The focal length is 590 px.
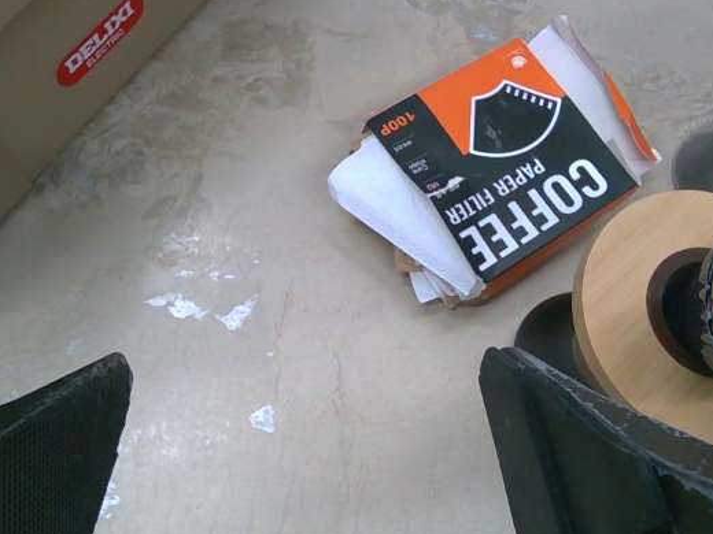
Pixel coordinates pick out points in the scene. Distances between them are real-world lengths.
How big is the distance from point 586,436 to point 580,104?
14.35 inches

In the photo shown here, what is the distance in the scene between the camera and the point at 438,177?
1.219 ft

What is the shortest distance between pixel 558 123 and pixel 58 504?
0.37 m

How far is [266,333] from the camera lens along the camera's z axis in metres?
0.39

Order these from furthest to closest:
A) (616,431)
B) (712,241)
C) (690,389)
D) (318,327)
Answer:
(318,327), (712,241), (690,389), (616,431)

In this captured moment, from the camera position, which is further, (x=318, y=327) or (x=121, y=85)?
(x=121, y=85)

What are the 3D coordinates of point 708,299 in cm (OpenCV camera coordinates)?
(11.6, 1.1, 19.5)

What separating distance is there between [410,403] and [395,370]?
2.3cm

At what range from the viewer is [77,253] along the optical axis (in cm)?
39.7

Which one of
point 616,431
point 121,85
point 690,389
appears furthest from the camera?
point 121,85

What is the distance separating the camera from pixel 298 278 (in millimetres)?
404

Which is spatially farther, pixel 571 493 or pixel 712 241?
pixel 712 241

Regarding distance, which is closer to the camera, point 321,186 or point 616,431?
point 616,431

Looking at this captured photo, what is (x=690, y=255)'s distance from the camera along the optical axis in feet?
0.90

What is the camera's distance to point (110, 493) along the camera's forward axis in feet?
1.17

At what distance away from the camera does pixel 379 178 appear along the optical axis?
37.3 centimetres

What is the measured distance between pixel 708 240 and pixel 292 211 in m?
0.25

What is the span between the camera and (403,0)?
47.4 centimetres

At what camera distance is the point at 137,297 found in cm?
39.2

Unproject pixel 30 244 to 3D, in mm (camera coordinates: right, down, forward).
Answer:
(-222, -15, 396)

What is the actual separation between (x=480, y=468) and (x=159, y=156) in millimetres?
307

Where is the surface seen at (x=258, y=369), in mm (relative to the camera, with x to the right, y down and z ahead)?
(-64, 67, 385)

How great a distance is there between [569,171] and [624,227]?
0.386 feet
